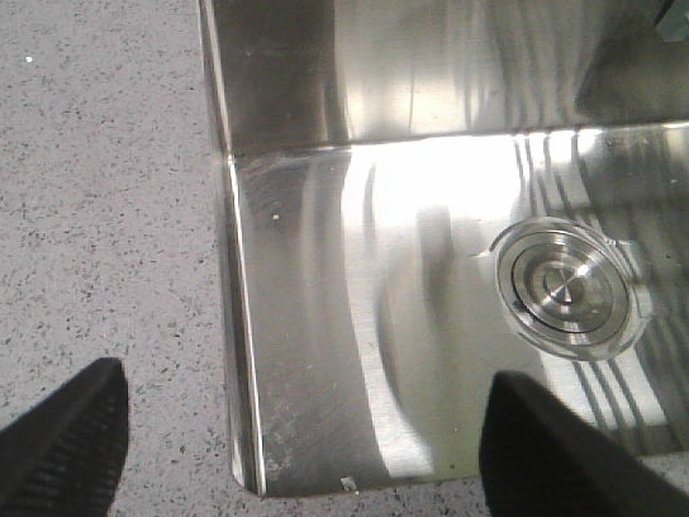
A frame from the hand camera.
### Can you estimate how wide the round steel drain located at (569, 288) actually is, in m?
Approximately 0.113 metres

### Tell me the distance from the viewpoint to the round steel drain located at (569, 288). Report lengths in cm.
Approximately 53.6 centimetres

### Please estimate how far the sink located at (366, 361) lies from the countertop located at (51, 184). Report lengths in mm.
Approximately 272 millimetres

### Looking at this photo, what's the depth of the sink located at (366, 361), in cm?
Approximately 47.8 centimetres

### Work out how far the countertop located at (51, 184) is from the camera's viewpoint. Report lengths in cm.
Approximately 32.2 centimetres

